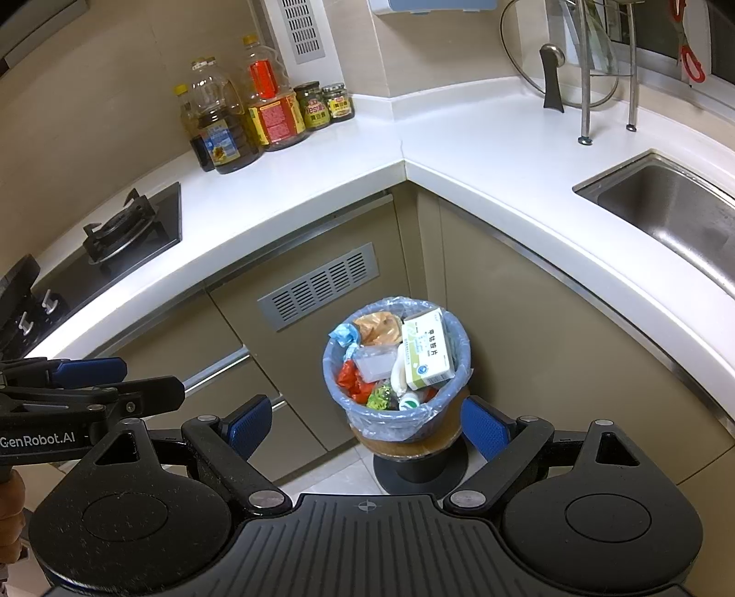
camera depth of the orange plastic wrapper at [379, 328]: 0.607 meters
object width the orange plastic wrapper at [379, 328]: 0.076 meters
